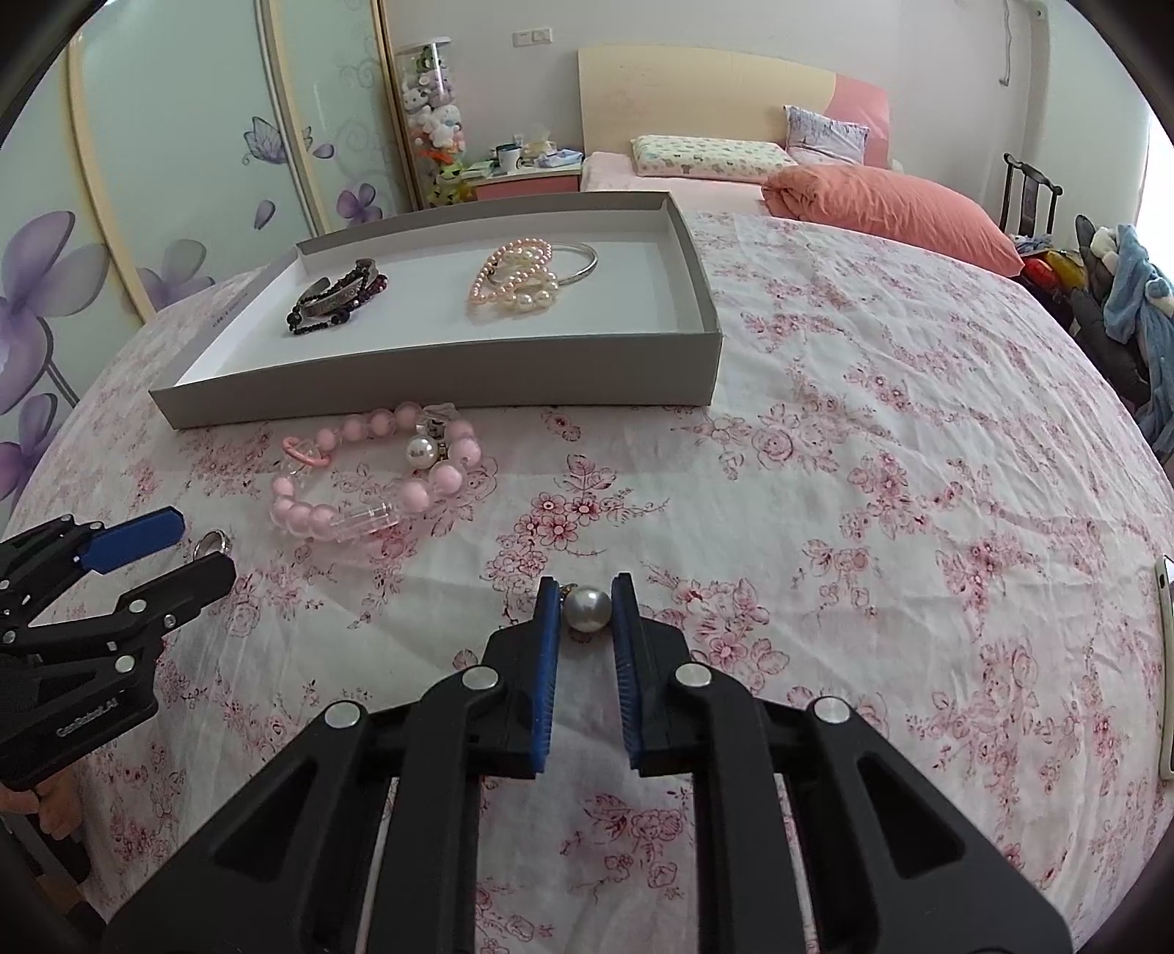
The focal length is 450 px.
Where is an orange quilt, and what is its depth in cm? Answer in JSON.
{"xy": [888, 201], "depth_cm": 76.2}
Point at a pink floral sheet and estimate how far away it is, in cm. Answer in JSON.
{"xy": [843, 439], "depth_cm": 16.3}
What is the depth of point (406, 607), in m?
0.13
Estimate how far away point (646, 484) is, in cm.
15.5
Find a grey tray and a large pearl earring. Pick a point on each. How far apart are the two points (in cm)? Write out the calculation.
Grey tray: pixel (439, 382), depth ≈ 17.1 cm
Large pearl earring: pixel (585, 609), depth ≈ 12.2 cm
Gap across the image ≈ 9.4 cm
Depth gap = 17.1 − 12.2 = 4.9 cm
Total distance = √(gap across the image² + depth gap²) = √(9.4² + 4.9²) = 10.6 cm
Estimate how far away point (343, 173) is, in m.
1.27
